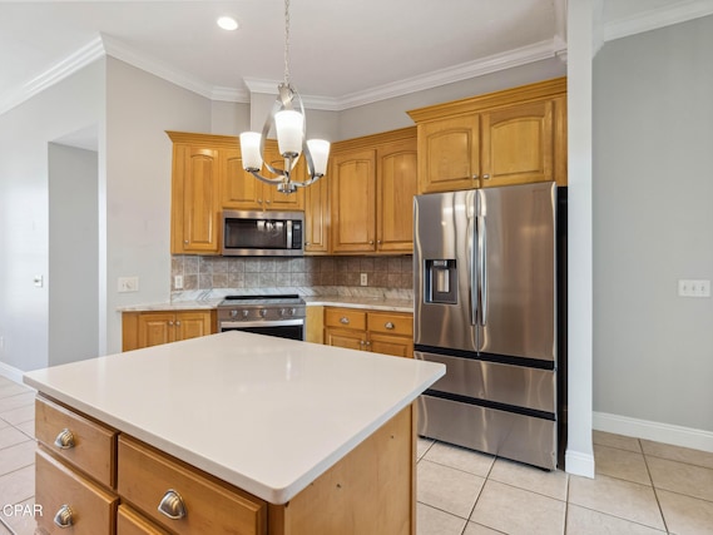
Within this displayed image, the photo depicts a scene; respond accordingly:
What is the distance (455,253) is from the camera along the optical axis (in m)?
2.46

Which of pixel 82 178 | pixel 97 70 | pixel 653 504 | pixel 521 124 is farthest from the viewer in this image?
pixel 82 178

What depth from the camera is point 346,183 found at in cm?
355

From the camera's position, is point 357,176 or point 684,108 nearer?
point 684,108

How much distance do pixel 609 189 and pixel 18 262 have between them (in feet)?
17.6

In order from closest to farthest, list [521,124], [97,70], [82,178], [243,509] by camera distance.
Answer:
[243,509]
[521,124]
[97,70]
[82,178]

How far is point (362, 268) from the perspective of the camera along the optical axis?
383 centimetres

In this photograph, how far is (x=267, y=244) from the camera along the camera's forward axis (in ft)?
11.5

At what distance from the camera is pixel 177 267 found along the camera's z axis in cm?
338

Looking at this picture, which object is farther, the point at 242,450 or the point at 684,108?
the point at 684,108

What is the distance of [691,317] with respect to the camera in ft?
8.12

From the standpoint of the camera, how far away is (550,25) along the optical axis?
270 centimetres

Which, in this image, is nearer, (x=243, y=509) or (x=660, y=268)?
(x=243, y=509)

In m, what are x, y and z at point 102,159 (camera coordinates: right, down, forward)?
(-2.01, -0.85, 2.92)

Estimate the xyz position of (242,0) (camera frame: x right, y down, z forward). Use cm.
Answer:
(-75, -175, 244)

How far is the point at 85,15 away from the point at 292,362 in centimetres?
294

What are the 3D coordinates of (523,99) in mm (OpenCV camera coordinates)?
(1075, -1084, 2418)

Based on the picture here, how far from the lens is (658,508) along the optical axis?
6.17 feet

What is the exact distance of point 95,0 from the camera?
2431mm

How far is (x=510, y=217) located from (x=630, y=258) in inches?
43.2

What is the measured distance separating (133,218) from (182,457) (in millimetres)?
2846

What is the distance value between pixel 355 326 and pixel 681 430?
2.34 meters

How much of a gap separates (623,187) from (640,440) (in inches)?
69.6
